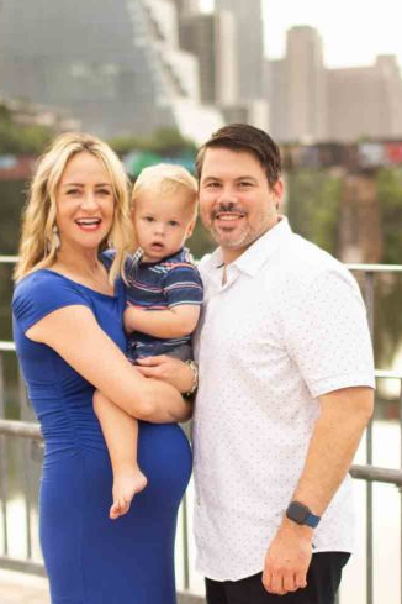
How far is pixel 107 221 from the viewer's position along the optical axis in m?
2.51

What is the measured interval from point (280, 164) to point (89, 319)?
0.51m

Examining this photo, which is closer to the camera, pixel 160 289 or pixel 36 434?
pixel 160 289

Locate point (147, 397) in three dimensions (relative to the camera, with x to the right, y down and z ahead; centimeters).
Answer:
(-11, 19, 238)

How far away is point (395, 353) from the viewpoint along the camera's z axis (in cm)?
3682

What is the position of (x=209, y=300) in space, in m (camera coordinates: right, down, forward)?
(0.02, 0.00, 2.50)

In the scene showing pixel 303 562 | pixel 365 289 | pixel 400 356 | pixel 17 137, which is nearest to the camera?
pixel 303 562

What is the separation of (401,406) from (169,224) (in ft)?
3.56

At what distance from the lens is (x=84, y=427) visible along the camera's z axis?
2.46 m

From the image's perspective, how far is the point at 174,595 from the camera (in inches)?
102

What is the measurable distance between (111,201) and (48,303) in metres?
0.27

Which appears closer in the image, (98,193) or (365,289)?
(98,193)

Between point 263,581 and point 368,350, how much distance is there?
20.0 inches

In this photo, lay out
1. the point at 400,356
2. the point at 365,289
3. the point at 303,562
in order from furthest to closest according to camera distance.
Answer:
the point at 400,356 → the point at 365,289 → the point at 303,562

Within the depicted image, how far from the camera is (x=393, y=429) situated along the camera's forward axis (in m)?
21.6

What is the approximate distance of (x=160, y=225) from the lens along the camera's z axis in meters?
2.48

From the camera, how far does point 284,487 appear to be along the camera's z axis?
2.39 meters

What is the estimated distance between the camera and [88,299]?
8.05 feet

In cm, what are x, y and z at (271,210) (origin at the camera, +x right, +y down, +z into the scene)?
(15, -19, 246)

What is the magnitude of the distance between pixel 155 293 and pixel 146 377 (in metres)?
0.19

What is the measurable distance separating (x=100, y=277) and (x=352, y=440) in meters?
0.67

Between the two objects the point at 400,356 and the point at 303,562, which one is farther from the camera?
the point at 400,356

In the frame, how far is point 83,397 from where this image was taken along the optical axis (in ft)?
8.07
